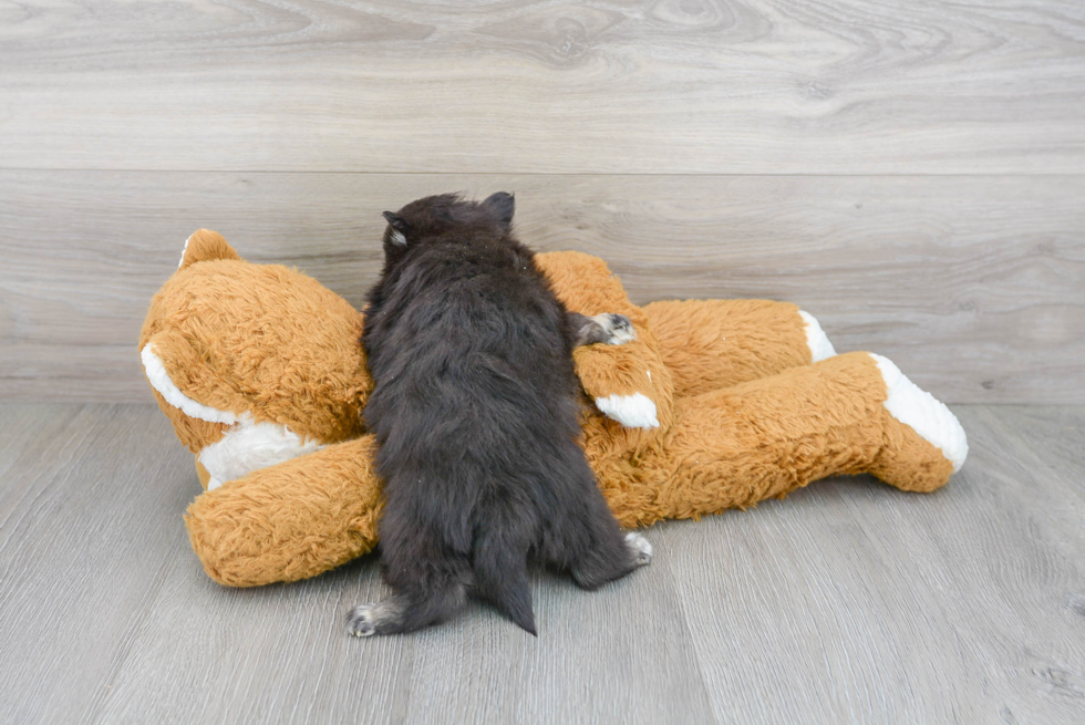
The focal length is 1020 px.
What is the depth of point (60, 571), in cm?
68.8
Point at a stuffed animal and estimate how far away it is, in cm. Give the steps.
Position in the image: (638, 407)
Endpoints: (162, 407), (959, 424)
Size in the image = √((959 - 162)² + (424 - 407)²) = 797 px
Physical size ≈ 56.0 cm
Depth = focal length × physical size / size in the image = 1020 × 56.0 / 797 = 71.7 cm
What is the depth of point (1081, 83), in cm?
83.9
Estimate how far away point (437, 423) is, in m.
0.636
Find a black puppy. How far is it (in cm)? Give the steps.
Position in the image: (479, 423)
Endpoints: (456, 197), (519, 625)
Size in the image = √((519 - 456)² + (625 - 197)²) = 433 px
Physical size ≈ 27.5 cm
Depth = focal length × physical size / size in the image = 1020 × 27.5 / 433 = 64.8 cm
